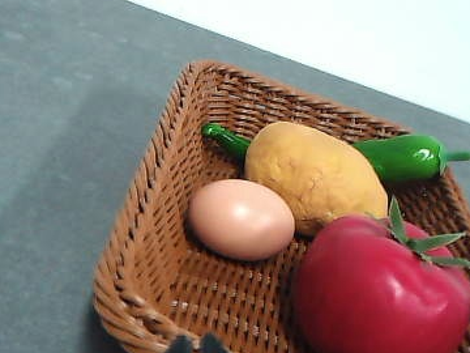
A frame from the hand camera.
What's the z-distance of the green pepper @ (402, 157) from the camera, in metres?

Approximately 0.394 metres

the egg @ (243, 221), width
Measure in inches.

Approximately 2.3 inches

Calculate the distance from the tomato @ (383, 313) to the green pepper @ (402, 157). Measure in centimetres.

Approximately 17.7 centimetres

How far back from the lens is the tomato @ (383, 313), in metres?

Approximately 0.247 metres

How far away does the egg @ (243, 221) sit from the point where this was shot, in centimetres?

Approximately 30.9 centimetres

